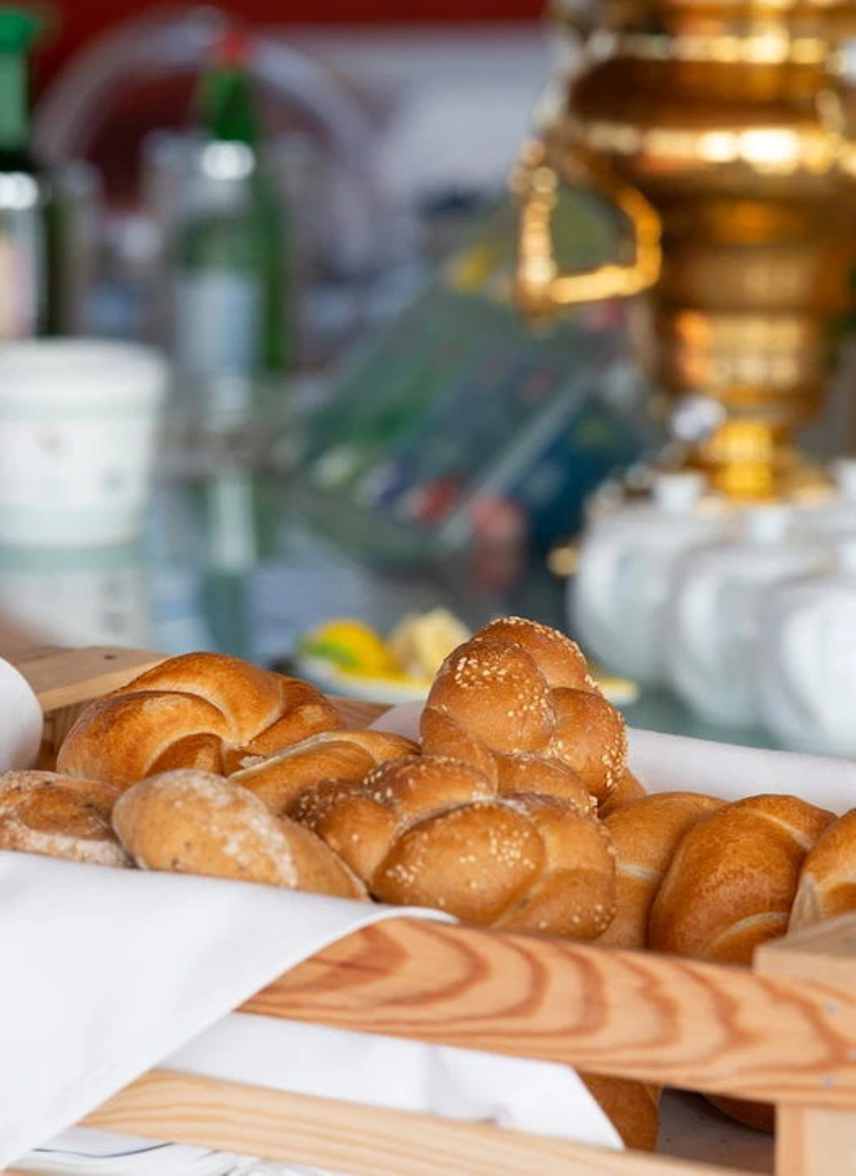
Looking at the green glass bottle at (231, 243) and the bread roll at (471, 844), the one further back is the green glass bottle.
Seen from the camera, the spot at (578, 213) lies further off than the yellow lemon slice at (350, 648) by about 63 centimetres.
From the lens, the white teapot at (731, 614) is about 144 centimetres away.
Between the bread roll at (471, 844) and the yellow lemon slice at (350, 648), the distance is 61 centimetres.
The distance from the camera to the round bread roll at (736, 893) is 96 centimetres.
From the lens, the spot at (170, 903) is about 91 centimetres away.
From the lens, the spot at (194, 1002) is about 90 centimetres away.
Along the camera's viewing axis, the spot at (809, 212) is 168 centimetres out.
